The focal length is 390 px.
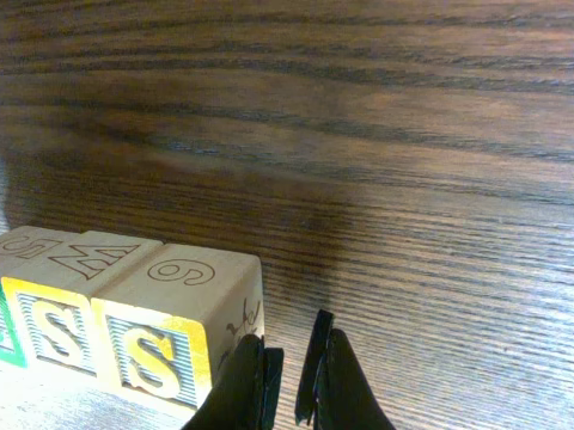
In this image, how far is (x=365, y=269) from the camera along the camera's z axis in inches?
3.79

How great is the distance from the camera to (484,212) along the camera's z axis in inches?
3.28

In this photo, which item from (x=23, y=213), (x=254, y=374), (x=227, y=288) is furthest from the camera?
(x=23, y=213)

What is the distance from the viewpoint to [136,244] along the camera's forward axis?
111 mm

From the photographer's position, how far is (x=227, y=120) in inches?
3.69

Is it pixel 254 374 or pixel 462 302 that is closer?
pixel 254 374

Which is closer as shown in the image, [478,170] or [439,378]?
[478,170]

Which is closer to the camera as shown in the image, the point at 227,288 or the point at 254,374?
the point at 254,374

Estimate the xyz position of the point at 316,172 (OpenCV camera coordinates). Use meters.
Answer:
(0.007, -0.010, 0.092)

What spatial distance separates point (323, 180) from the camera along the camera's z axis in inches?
3.61

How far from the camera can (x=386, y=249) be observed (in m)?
0.09

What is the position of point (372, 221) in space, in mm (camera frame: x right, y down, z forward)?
(20, 2, 91)

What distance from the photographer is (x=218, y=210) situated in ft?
0.34

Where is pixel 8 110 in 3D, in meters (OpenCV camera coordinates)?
(-0.086, -0.032, 0.115)

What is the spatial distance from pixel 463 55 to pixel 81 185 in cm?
10.7

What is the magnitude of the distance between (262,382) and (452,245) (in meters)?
0.05

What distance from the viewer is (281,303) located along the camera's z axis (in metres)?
0.11

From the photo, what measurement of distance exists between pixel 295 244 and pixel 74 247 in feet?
0.21

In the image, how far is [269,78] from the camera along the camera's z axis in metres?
0.09

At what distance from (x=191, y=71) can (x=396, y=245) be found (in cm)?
6.4

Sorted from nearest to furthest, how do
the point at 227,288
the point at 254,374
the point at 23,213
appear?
the point at 254,374 < the point at 227,288 < the point at 23,213

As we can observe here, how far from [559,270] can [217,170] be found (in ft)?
0.26

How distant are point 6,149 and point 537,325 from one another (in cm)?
15.8
